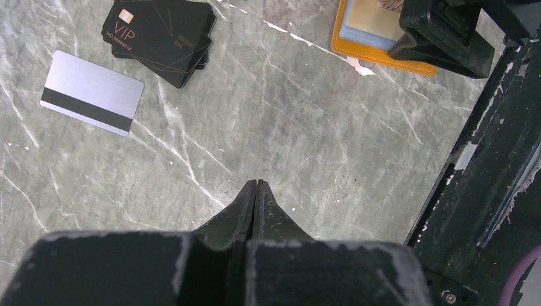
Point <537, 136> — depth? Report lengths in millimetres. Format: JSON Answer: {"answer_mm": 265}
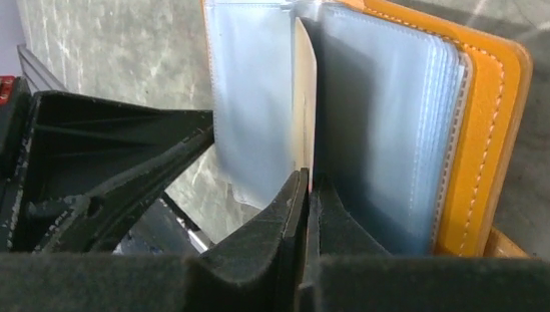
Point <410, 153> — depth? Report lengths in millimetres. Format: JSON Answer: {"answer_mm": 112}
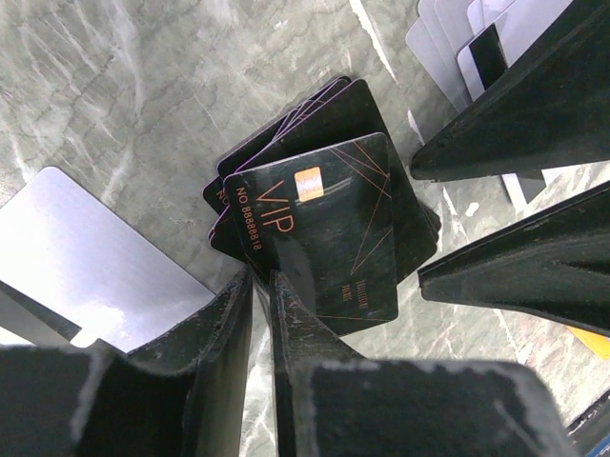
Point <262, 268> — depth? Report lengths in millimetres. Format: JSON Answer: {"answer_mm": 146}
